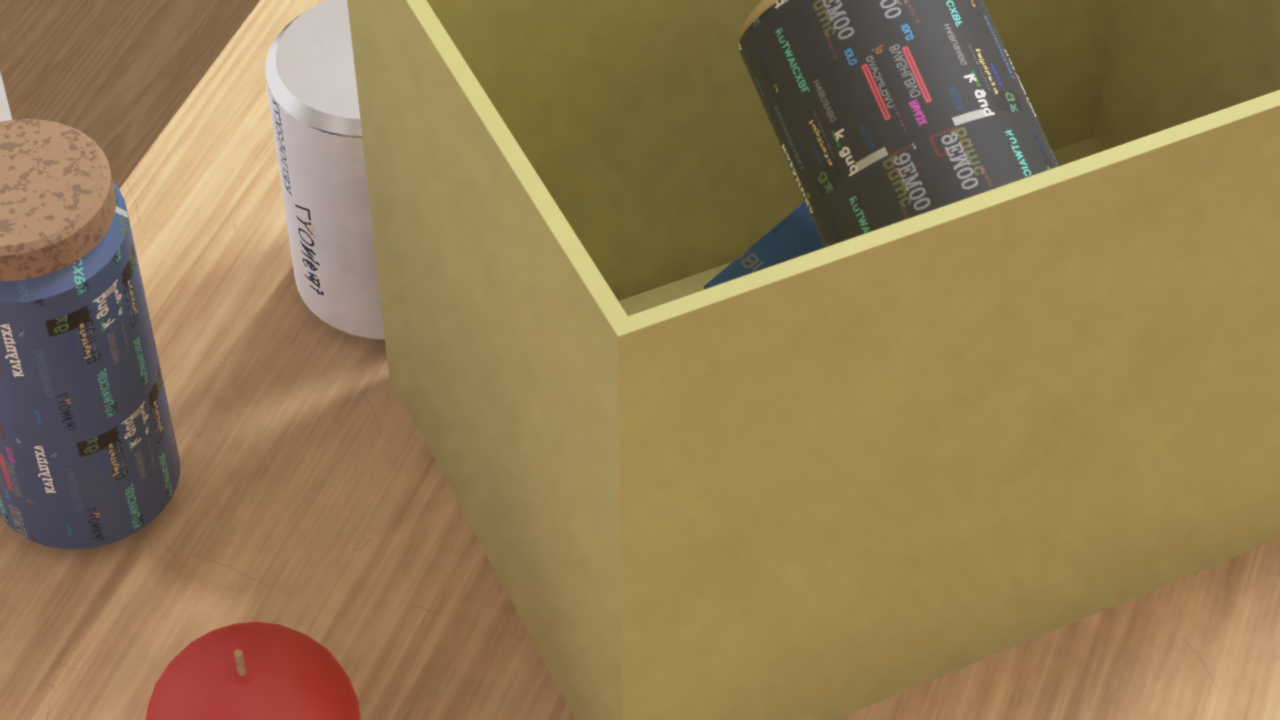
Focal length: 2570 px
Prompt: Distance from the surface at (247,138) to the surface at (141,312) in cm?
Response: Just about 20 cm.

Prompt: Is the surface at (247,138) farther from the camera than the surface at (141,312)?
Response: Yes

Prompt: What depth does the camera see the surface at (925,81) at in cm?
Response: Around 75 cm.

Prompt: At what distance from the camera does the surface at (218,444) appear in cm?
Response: 91 cm.

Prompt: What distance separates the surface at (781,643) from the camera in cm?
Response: Its depth is about 78 cm.

